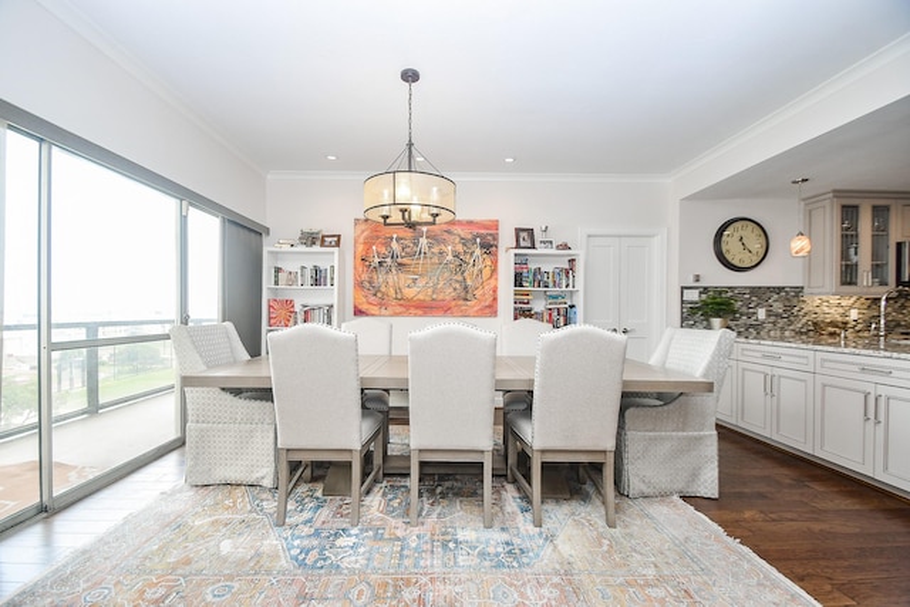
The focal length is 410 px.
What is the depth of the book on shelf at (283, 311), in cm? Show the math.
Edge pixels: (281, 298), (281, 327)
Physical size ≈ 30.9 cm
Size in the image = 327 - 298 = 29 px
Depth = focal length * physical size / size in the image = 410 * 30.9 / 29 = 436.9 cm
